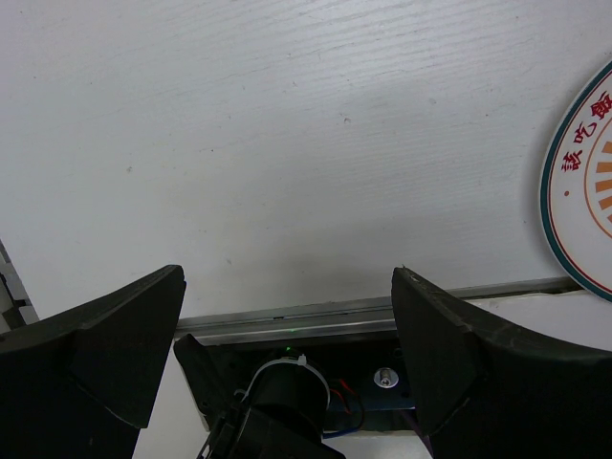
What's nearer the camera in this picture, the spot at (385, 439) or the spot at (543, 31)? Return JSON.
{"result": "spot at (543, 31)"}
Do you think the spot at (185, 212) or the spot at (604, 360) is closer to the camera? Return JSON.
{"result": "spot at (604, 360)"}
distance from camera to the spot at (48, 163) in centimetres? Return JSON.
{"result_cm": 30.1}
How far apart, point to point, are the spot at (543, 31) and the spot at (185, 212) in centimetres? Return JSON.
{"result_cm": 26.1}
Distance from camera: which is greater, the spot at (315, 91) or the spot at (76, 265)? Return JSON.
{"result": "spot at (76, 265)"}
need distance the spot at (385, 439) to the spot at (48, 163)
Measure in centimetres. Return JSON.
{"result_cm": 37.0}
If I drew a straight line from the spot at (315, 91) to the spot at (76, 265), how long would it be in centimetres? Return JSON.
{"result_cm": 25.6}
